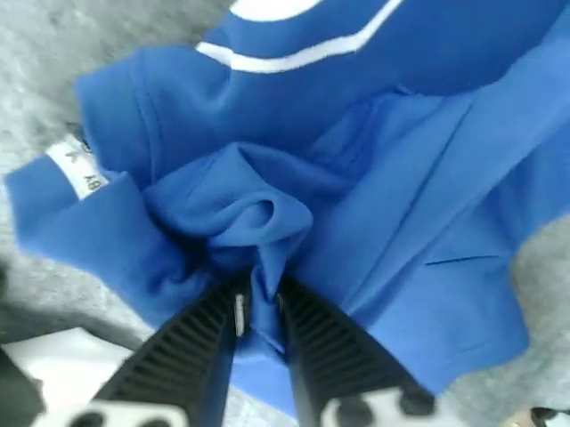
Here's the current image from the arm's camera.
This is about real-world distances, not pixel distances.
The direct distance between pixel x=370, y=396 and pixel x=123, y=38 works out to 14.0 cm.
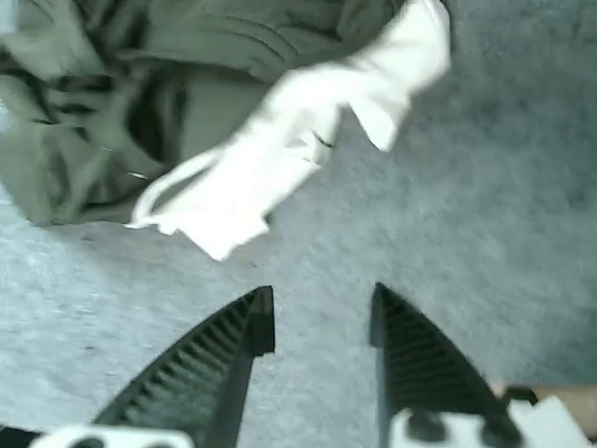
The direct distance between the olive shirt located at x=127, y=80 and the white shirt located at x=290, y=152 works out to 9.2 cm.
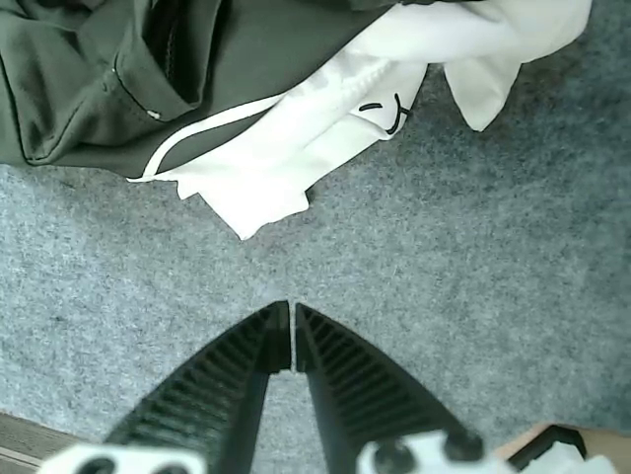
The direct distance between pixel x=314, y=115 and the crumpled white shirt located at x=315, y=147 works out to 2.6 cm.
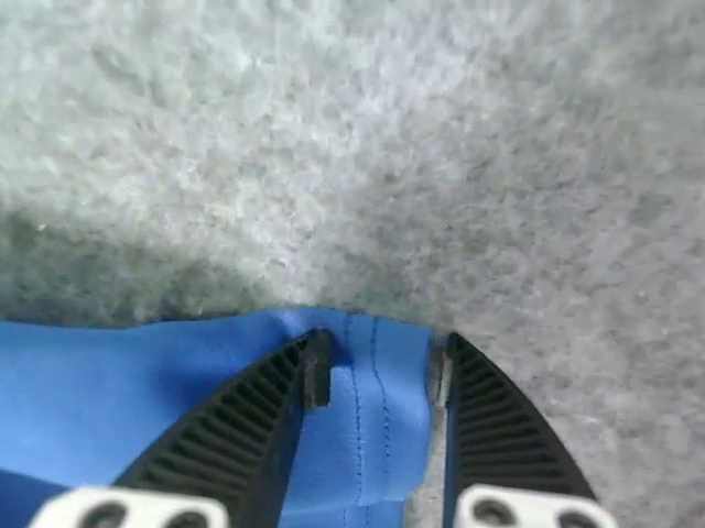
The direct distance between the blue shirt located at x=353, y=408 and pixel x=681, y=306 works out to 7.8 cm.
